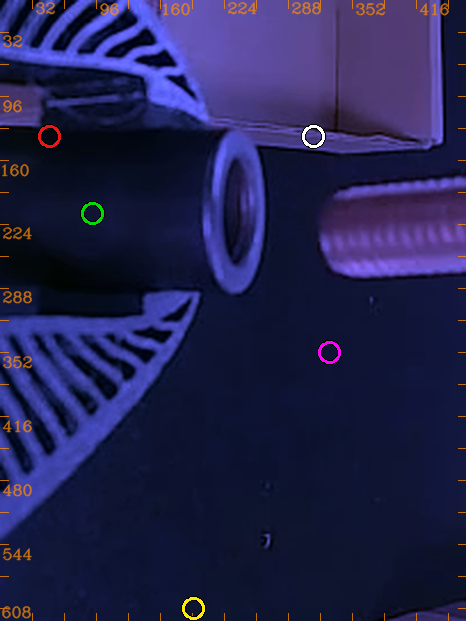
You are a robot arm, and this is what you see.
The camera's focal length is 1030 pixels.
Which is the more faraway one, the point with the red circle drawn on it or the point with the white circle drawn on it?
The point with the white circle drawn on it
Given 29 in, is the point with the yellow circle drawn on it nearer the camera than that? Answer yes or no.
Yes
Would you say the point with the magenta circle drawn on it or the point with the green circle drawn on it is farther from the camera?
The point with the magenta circle drawn on it
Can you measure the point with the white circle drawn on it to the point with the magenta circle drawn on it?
~3.5 in
